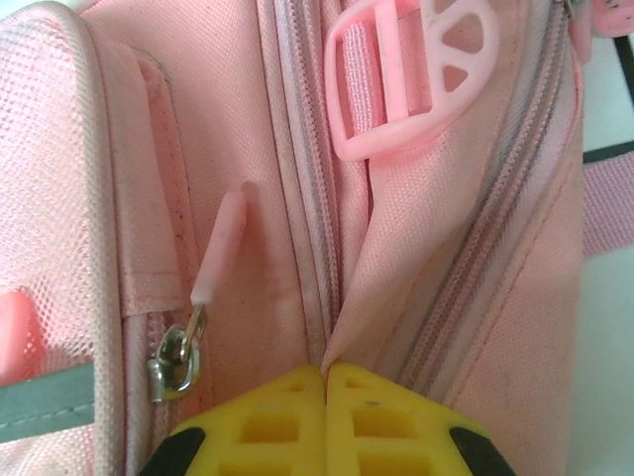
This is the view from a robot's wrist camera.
Find which of the point at (146, 19) and the point at (111, 361) lies farther from the camera.
Answer:
the point at (146, 19)
How far back from the lens is the point at (107, 192)? [centimetres]
Answer:
8.0 cm
Range to the point at (493, 225)? [centimetres]
Answer:
10.0 cm
Depth of the point at (260, 71) from the viewer? [centimetres]
Answer:
10.4 cm
What depth does the camera see the point at (420, 149) at? [centimetres]
Answer:
9.1 cm
If you measured straight from the point at (260, 71) to the point at (420, 149) with a ruler, what would you get? [centimetres]
Answer:
4.8 cm
Work out how far the point at (107, 192) is from the point at (146, 19). [centimetres]
Answer:
7.0 cm
